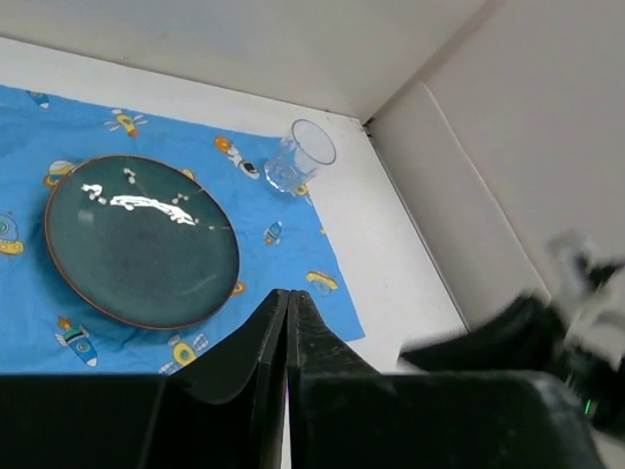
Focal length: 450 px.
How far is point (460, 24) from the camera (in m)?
0.86
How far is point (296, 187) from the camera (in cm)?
71.4
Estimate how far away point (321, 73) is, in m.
0.82
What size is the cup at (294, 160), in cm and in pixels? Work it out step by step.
Actual size ≈ 12.4 cm
Opposite edges: (271, 184), (324, 131)
Size in the image = √((324 − 271)² + (184 − 131)²) = 75 px
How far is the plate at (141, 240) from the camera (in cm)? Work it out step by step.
Actual size ≈ 21.3 cm
Opposite edges: (50, 196), (234, 288)
Size in the image = √((234 − 50)² + (288 − 196)²) = 206 px
Distance = focal length × actual size ÷ size in the image = 450 × 21.3 ÷ 206 = 46.5 cm
